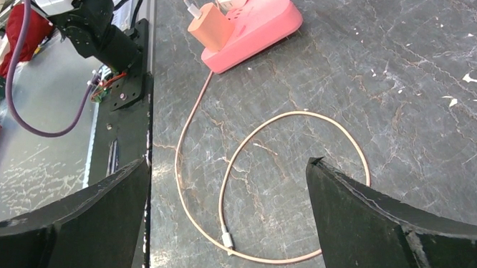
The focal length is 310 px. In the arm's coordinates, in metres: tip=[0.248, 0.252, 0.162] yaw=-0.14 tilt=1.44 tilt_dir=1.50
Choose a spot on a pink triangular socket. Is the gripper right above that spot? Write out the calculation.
Pink triangular socket: pixel (254, 18)
Spot straight below the gripper: (313, 230)
Gap right in the picture: about -0.027 m
Gap up in the picture: about 0.242 m
Picture right, in the arm's axes = (cos(yaw), sin(yaw)) = (cos(-0.14), sin(-0.14)) = (0.990, -0.140)
Picture up, in the arm's axes = (-sin(yaw), cos(yaw)) = (0.140, 0.990)
Move = gap right * picture right + gap up * picture up = -0.027 * (0.990, -0.140) + 0.242 * (0.140, 0.990) = (0.007, 0.243) m
New position = tip + move = (0.248, 0.252) + (0.007, 0.243) = (0.255, 0.495) m
Length of the move = sqrt(0.007^2 + 0.243^2) = 0.243 m
Lined up (within 0.02 m)? 0.243 >= 0.02, so no
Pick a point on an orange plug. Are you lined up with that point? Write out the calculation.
Orange plug: pixel (208, 26)
Spot straight below the gripper: (313, 230)
Gap right in the picture: about -0.077 m
Gap up in the picture: about 0.229 m
Picture right, in the arm's axes = (cos(yaw), sin(yaw)) = (cos(-0.14), sin(-0.14)) = (0.990, -0.140)
Picture up, in the arm's axes = (-sin(yaw), cos(yaw)) = (0.140, 0.990)
Move = gap right * picture right + gap up * picture up = -0.077 * (0.990, -0.140) + 0.229 * (0.140, 0.990) = (-0.044, 0.237) m
New position = tip + move = (0.248, 0.252) + (-0.044, 0.237) = (0.204, 0.489) m
Length of the move = sqrt((-0.044)^2 + 0.237^2) = 0.241 m
Lined up (within 0.02 m)? 0.241 >= 0.02, so no
